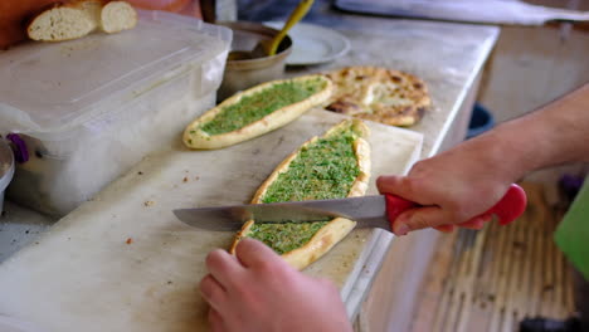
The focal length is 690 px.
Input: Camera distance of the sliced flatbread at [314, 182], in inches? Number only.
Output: 31.2
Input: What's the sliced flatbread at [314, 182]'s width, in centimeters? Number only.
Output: 10.9
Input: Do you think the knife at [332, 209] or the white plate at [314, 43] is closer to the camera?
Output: knife
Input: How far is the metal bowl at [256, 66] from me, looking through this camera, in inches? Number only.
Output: 38.9
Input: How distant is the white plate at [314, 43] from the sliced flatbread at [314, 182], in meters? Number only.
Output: 0.529
